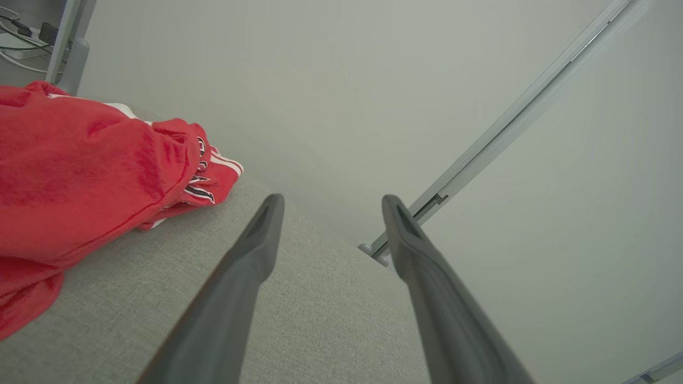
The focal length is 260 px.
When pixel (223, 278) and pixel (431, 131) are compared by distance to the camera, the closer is pixel (223, 278).
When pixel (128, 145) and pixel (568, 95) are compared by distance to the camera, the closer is pixel (128, 145).
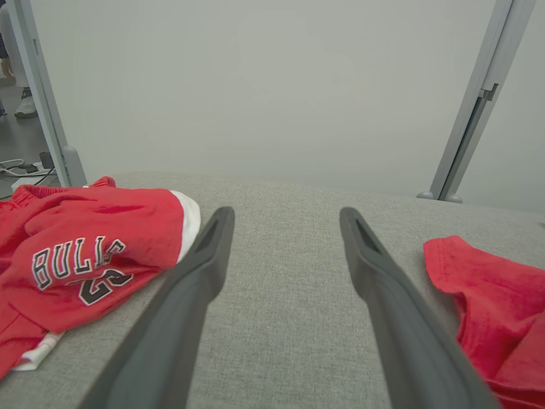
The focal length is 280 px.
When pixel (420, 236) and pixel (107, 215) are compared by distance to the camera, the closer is pixel (107, 215).
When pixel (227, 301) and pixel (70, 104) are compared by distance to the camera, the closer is pixel (227, 301).
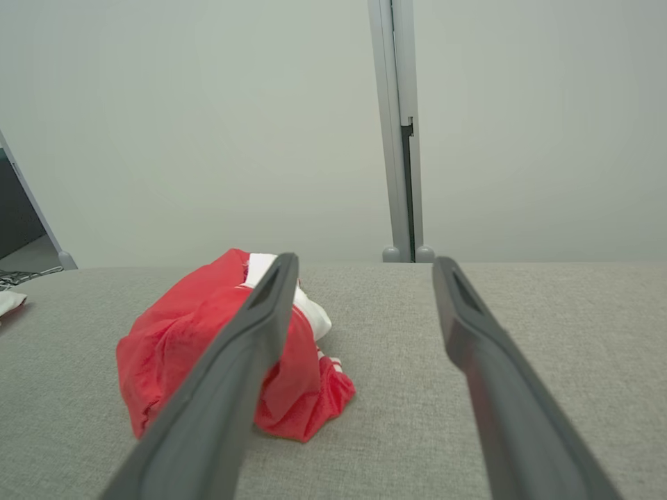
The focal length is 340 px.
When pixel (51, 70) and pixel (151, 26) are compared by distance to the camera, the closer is pixel (151, 26).
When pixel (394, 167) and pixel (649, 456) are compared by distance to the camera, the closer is pixel (649, 456).
